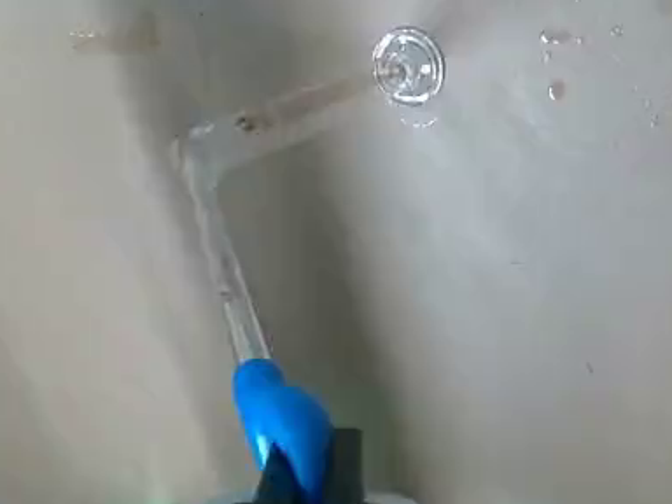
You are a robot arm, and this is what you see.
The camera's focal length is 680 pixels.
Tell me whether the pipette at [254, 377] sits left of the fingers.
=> Yes.
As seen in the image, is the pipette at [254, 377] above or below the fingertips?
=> Above.
